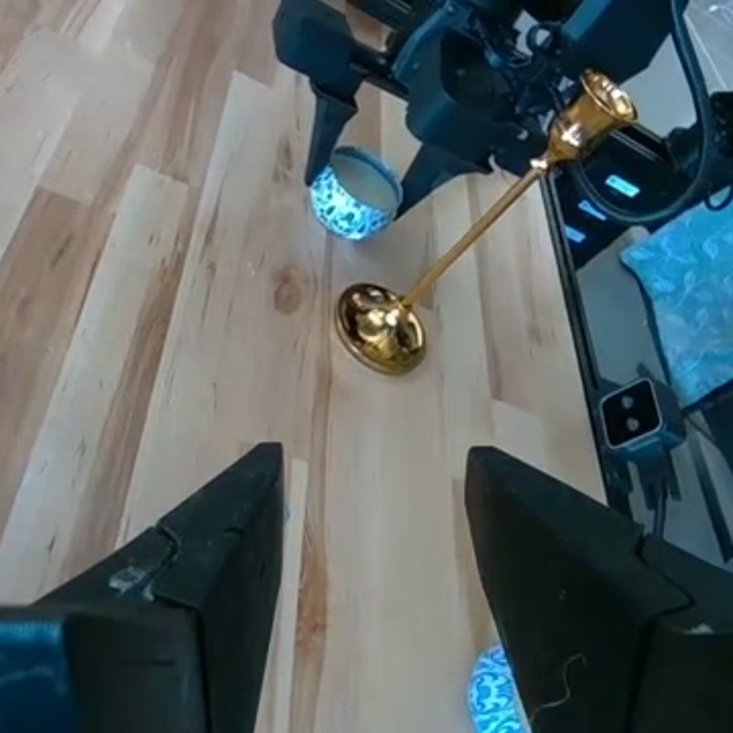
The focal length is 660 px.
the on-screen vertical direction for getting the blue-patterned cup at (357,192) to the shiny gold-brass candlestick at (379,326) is down
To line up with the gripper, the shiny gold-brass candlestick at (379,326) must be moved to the left in this image.
